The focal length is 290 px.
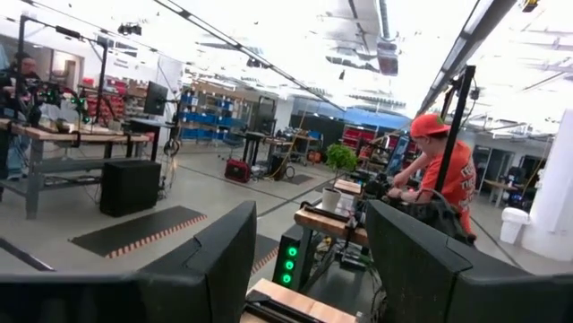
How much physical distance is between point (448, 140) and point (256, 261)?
2.101m

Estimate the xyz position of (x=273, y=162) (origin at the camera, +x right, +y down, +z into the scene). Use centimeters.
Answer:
(-31.9, -2.1, 630.6)

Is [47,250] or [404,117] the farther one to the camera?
[404,117]

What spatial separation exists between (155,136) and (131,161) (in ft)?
2.311

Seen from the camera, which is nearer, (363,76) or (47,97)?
(47,97)

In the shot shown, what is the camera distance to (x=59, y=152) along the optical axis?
333.5 cm

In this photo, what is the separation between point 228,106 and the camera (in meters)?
6.184

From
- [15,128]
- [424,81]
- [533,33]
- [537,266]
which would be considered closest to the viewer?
[15,128]

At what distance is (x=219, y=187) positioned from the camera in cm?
505.6

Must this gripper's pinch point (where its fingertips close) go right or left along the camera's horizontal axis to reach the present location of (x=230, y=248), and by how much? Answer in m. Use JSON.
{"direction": "left", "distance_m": 0.024}

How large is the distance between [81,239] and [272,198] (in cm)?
291.9

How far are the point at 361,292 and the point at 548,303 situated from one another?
8.860 ft

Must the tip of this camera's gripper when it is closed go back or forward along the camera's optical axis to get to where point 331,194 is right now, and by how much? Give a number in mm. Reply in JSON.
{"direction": "forward", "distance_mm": 1923}

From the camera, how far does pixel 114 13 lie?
4850 millimetres

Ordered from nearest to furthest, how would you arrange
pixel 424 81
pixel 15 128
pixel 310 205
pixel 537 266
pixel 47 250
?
pixel 310 205 < pixel 47 250 < pixel 15 128 < pixel 537 266 < pixel 424 81

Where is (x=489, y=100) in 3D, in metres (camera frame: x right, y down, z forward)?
(3.654, -1.140, 5.212)

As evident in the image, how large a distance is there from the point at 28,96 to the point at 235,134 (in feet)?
11.631

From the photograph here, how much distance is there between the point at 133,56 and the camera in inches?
193.82

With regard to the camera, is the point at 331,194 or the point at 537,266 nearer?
the point at 331,194

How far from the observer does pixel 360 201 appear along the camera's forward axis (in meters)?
1.979

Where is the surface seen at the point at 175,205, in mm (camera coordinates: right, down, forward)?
(-1528, 567, 3902)

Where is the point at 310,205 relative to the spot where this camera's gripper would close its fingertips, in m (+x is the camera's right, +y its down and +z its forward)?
(0.143, 0.274, 1.915)

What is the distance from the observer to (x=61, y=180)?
3183mm

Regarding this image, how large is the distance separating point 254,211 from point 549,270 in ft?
18.994

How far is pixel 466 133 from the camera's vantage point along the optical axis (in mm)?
5559

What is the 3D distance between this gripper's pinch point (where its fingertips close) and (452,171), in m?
1.799

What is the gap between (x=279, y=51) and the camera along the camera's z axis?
5.926m
